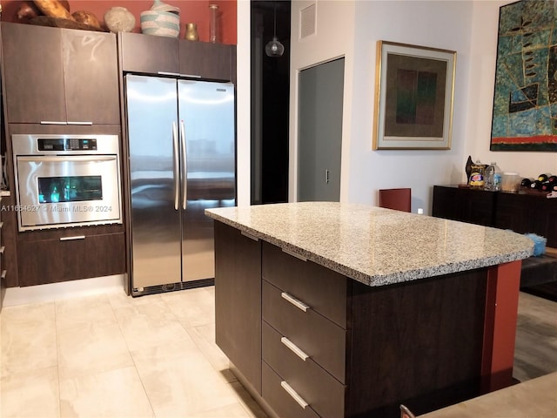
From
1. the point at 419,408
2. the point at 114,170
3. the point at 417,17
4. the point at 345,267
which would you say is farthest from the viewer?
the point at 417,17

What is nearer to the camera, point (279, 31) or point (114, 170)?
point (114, 170)

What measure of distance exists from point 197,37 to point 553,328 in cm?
366

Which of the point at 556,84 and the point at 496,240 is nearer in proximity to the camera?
the point at 496,240

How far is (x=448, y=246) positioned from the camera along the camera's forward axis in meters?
1.52

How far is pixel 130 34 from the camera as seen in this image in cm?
339

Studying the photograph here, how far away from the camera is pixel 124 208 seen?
362cm

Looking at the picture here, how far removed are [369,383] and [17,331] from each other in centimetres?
261

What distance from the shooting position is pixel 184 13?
418 centimetres

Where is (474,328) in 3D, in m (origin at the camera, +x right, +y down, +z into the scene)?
(0.71, 0.44, 1.57)

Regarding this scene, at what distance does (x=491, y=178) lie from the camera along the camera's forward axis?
4.20 m

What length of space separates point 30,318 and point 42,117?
1501 millimetres

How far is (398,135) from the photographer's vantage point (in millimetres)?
4254

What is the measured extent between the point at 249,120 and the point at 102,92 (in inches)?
48.8

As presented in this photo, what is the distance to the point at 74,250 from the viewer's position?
3.53m

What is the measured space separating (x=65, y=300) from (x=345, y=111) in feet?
9.73

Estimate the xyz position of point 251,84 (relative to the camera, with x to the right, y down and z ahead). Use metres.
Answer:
(-0.31, -1.43, 4.99)

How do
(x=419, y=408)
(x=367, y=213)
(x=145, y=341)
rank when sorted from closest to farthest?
(x=419, y=408), (x=367, y=213), (x=145, y=341)

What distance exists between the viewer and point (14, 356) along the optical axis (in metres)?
2.60

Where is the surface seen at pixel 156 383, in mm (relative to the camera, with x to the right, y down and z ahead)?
(-657, 937, 2318)

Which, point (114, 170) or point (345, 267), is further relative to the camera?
point (114, 170)

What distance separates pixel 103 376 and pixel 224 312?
2.56 feet

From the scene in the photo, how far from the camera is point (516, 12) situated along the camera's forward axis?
13.5ft
